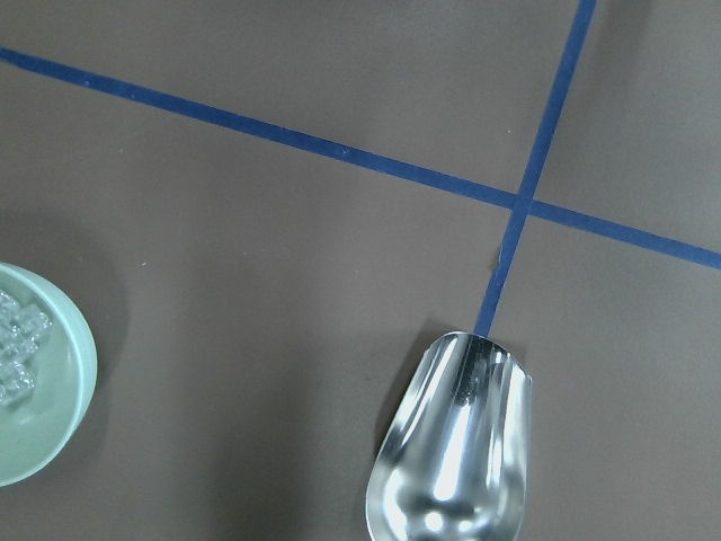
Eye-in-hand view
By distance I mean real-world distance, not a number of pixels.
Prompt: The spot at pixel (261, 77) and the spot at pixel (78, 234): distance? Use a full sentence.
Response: The spot at pixel (261, 77) and the spot at pixel (78, 234) are 0.157 meters apart.

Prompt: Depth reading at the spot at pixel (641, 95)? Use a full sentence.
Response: From the lens, the spot at pixel (641, 95) is about 0.323 meters away.

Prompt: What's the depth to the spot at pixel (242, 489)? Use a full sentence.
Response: The estimated depth of the spot at pixel (242, 489) from the camera is 0.352 meters.

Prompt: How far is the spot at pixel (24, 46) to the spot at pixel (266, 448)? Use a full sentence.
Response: The segment joining the spot at pixel (24, 46) and the spot at pixel (266, 448) has a length of 0.301 meters.

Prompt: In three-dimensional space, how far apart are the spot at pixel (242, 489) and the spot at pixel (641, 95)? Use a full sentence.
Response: The distance of the spot at pixel (242, 489) from the spot at pixel (641, 95) is about 0.363 meters.

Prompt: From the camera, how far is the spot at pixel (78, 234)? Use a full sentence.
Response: The distance between the camera and the spot at pixel (78, 234) comes out to 0.339 meters.

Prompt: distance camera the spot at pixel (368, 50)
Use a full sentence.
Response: The spot at pixel (368, 50) is at a depth of 0.324 meters.

